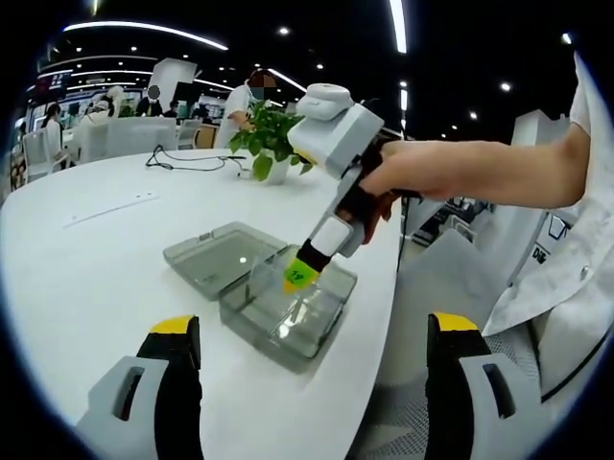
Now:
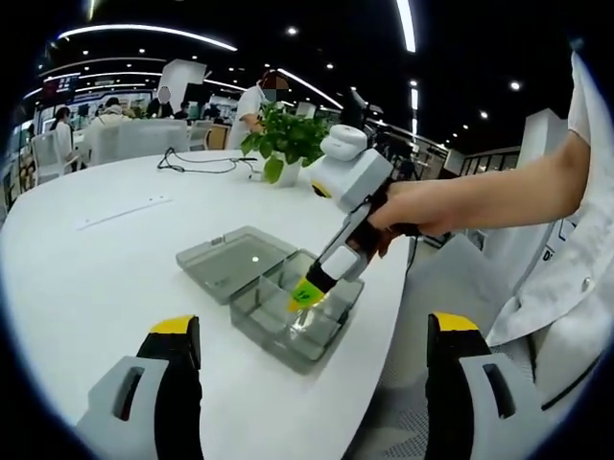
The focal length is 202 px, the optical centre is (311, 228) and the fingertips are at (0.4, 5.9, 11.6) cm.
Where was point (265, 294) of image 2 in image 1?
[255, 290]
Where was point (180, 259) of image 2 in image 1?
[168, 255]
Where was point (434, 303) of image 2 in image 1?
[425, 302]
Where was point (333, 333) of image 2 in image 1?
[327, 328]
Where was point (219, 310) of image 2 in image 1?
[207, 306]
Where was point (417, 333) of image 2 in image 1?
[412, 330]
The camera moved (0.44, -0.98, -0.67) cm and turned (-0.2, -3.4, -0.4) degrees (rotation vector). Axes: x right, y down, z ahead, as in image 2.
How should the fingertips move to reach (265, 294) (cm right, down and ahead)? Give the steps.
In image 1: (255, 290)
Lens distortion: small
Without the rotation = (255, 290) rotated by (0.2, 3.4, 0.4) degrees = (267, 288)
Disparity in y = 288 - 294 = -6 px, too small to triangulate
Estimated depth ≈ 24.9 cm
Right of the camera ≈ -6.0 cm
Down from the camera ≈ 8.6 cm
Offset = (right, down, depth) - fingertips = (-6.0, 8.6, 24.9) - (0.4, 5.9, 11.6) = (-6.4, 2.7, 13.3) cm
Would the fingertips close on that exact spot? no
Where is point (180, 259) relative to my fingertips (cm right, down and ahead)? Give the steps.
In image 1: (168, 255)
Lens distortion: too large to triangulate
Estimated depth ≈ 23.7 cm
Right of the camera ≈ -18.2 cm
Down from the camera ≈ 4.3 cm
Offset = (right, down, depth) - fingertips = (-18.2, 4.3, 23.7) - (0.4, 5.9, 11.6) = (-18.6, -1.6, 12.1) cm
Would the fingertips close on that exact spot? no
